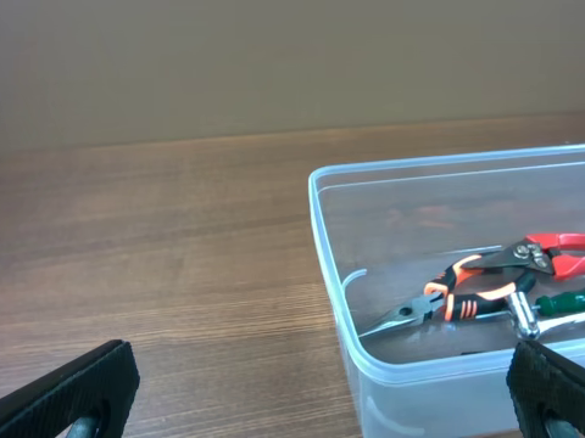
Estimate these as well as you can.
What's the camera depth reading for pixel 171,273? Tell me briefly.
0.368m.
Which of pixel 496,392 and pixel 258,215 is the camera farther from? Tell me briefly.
Pixel 258,215.
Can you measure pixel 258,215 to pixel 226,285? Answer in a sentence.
I get 0.105m.
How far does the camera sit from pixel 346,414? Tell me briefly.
0.247m or so.
